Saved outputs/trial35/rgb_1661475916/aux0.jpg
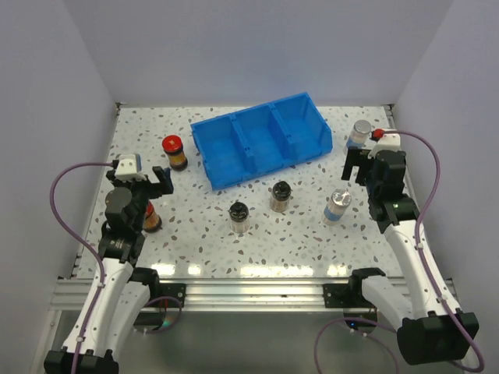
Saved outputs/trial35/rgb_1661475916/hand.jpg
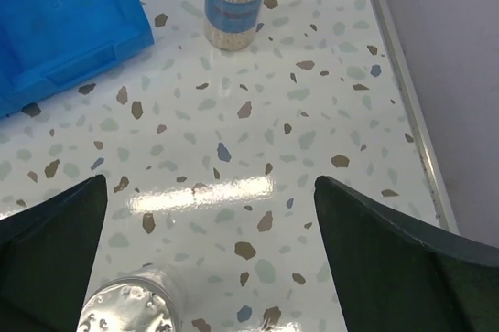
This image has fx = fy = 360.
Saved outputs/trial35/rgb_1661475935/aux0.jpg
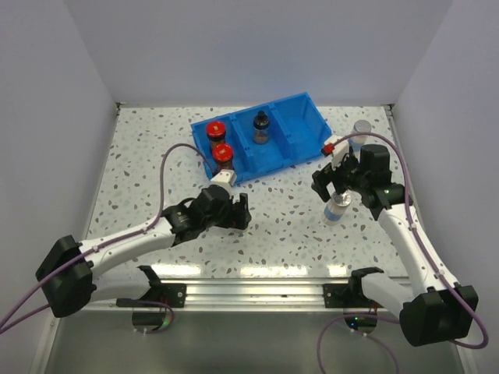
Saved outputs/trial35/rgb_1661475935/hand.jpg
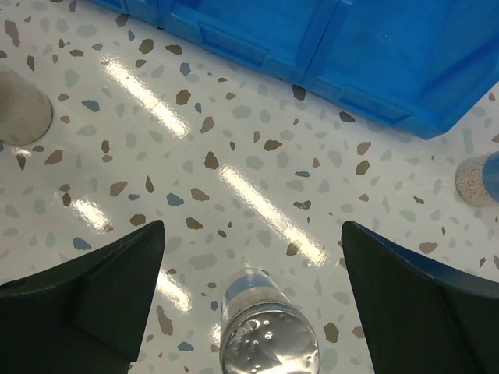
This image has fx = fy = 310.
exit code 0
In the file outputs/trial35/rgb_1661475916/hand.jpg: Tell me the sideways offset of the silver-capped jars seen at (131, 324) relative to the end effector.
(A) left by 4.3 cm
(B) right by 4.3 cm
A
